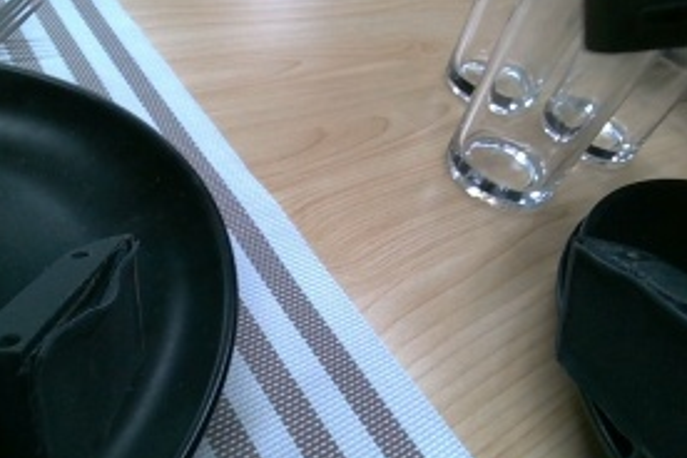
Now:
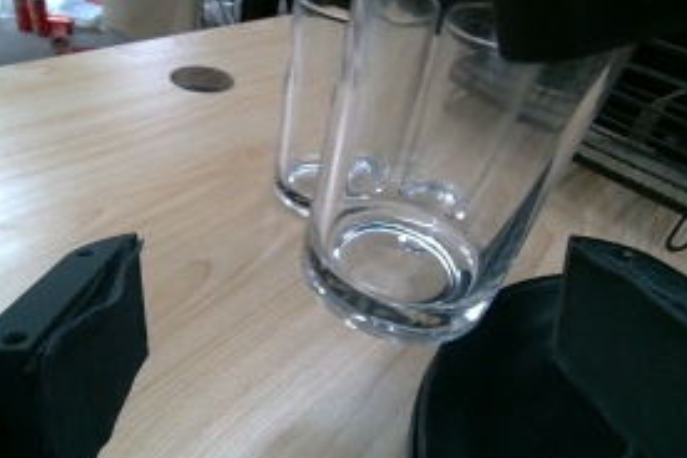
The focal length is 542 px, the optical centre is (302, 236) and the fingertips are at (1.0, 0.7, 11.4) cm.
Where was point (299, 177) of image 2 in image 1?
[470, 71]
